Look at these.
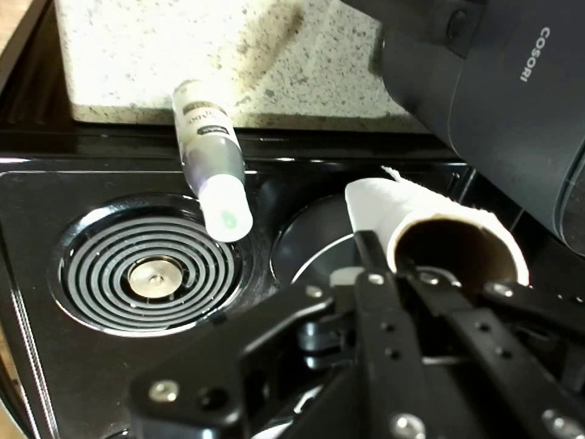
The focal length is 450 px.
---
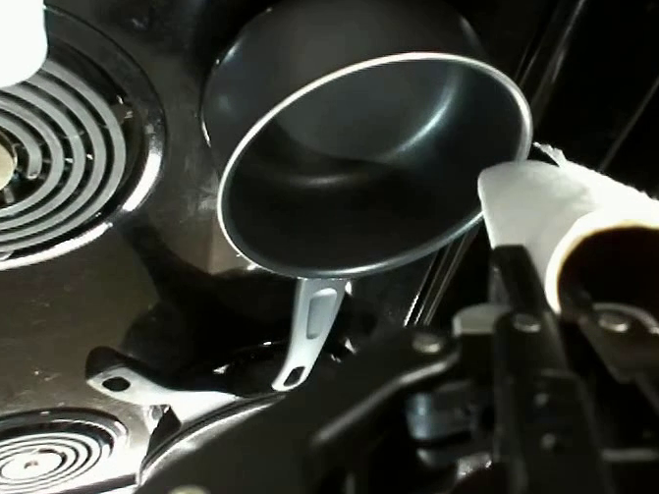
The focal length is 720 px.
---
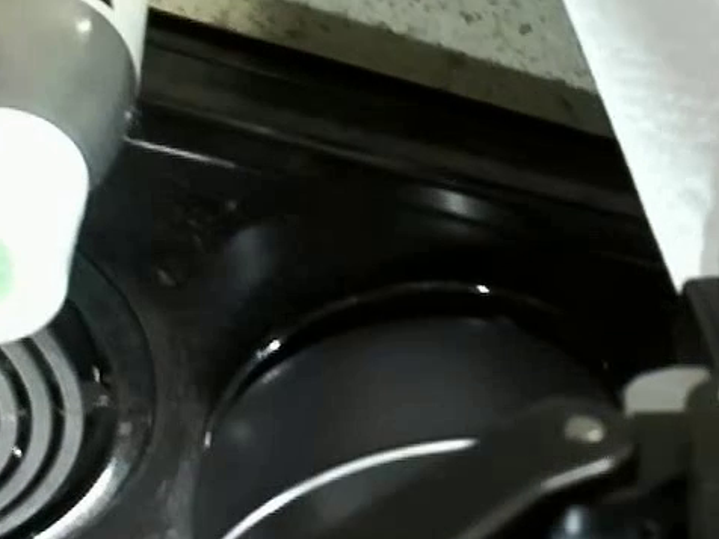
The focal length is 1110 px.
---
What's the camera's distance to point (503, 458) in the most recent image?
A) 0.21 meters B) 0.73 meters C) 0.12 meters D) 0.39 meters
C)
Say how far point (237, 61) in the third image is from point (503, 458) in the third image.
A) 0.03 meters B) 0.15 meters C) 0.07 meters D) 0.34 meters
D)
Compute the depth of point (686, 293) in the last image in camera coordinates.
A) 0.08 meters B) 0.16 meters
B)
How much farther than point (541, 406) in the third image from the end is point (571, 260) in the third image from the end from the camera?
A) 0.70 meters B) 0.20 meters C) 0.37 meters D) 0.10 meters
C)
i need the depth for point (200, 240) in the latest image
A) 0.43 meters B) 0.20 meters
A)
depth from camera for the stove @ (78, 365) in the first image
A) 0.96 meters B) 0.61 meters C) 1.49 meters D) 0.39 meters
B)
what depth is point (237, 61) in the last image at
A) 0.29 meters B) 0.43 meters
B)
